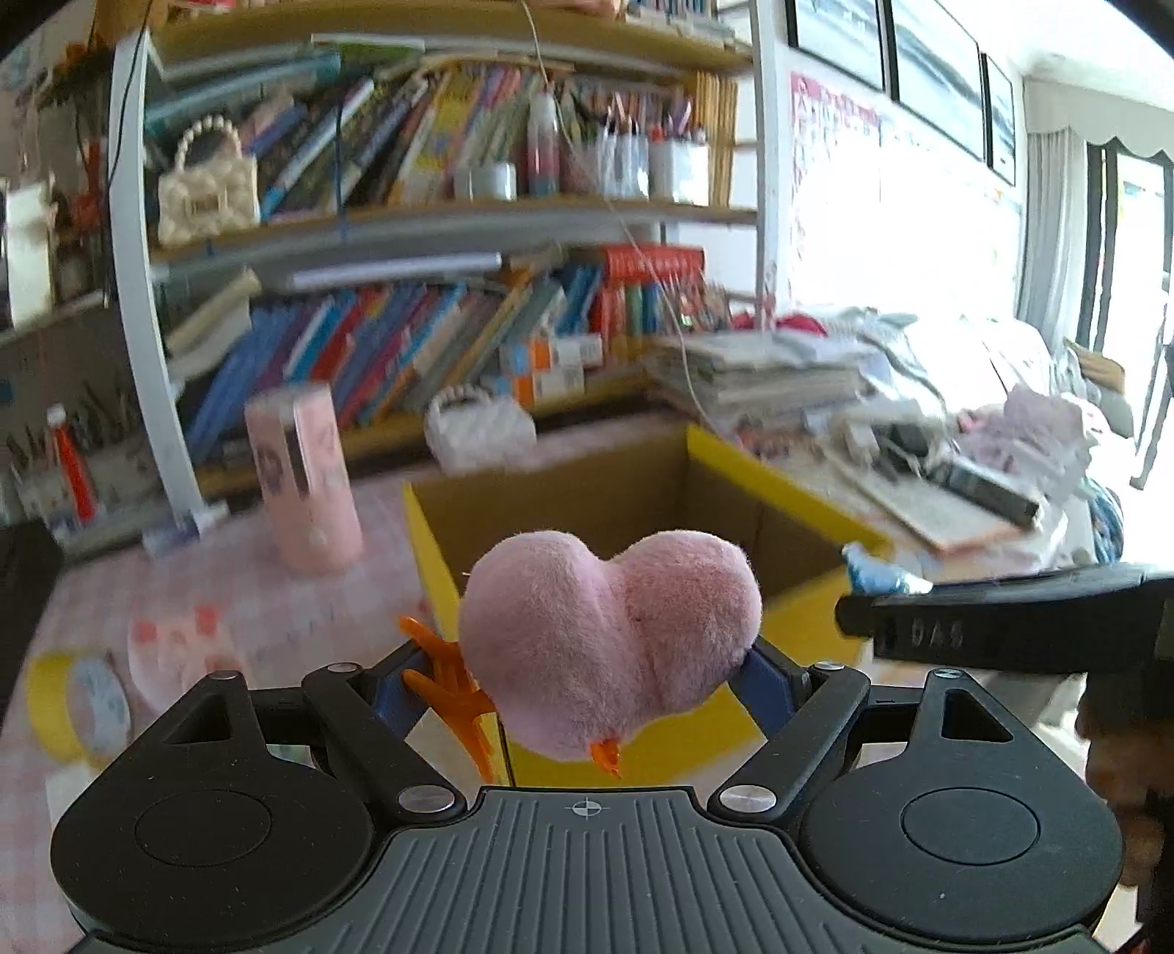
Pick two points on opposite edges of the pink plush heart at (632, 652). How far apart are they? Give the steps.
Actual size ≈ 6.3 cm
Opposite edges: (461, 654), (749, 651)
Size in pixels = √((749 − 461)² + (654 − 651)²) = 288 px
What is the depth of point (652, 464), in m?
0.449
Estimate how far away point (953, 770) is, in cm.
5.7
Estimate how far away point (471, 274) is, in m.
0.714
